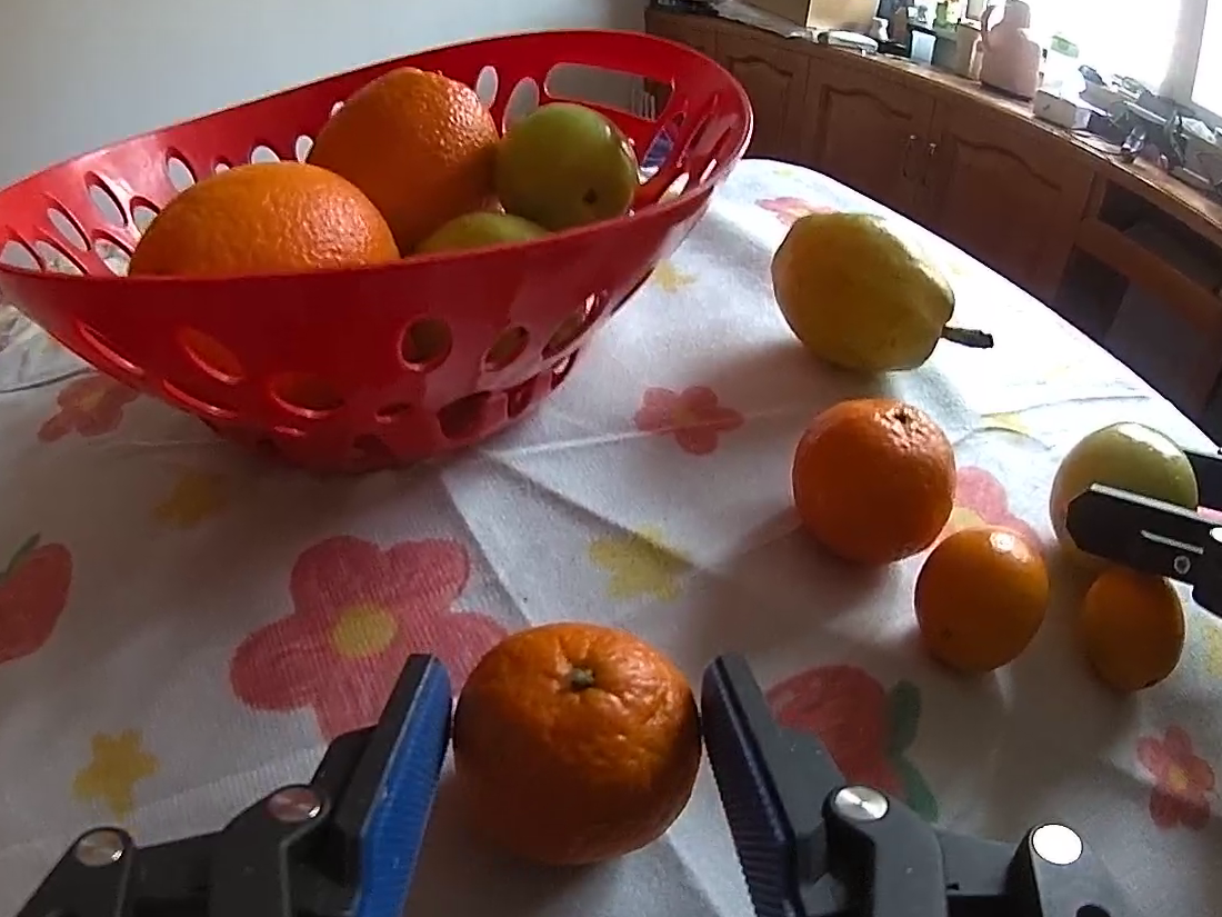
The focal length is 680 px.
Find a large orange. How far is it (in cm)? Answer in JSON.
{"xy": [572, 721], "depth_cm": 10.2}
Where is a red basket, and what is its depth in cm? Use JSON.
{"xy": [406, 360], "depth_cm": 13.4}
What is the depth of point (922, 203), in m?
1.231
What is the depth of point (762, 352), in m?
0.248
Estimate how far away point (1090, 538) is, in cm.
14.6
